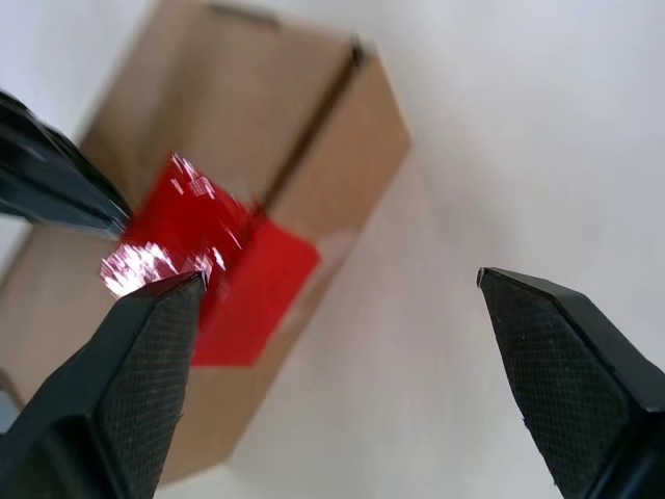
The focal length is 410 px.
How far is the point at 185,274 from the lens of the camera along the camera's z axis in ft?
0.31

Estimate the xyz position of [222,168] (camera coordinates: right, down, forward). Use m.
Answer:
(-0.030, -0.023, 0.121)

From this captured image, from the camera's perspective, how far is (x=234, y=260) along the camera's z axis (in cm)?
11.1

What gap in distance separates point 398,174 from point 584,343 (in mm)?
107

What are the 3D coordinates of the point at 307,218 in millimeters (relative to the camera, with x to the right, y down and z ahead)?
(-6, -9, 128)

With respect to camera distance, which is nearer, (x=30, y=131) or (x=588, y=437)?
(x=588, y=437)

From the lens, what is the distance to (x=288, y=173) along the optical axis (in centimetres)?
11.3

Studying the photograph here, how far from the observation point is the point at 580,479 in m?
0.07

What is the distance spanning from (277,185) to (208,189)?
0.02 m

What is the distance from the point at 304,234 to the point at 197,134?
4.6 cm

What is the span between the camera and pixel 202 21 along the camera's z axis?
138 millimetres

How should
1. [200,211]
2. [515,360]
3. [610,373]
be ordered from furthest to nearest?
[200,211], [515,360], [610,373]

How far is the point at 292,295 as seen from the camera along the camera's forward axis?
0.460 ft

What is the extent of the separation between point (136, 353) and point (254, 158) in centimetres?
6.8

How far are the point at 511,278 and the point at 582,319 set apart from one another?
0.80 inches

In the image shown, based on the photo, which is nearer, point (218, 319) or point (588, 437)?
point (588, 437)

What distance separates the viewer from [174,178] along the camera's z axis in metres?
0.12

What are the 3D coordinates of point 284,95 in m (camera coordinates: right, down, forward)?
(-0.012, -0.043, 0.115)

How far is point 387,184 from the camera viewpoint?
0.16 metres

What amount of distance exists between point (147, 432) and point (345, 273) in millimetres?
104

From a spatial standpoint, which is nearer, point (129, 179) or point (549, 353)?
point (549, 353)

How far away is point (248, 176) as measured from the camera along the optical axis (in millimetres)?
116

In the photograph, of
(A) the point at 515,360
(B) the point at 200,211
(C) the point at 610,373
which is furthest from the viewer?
(B) the point at 200,211
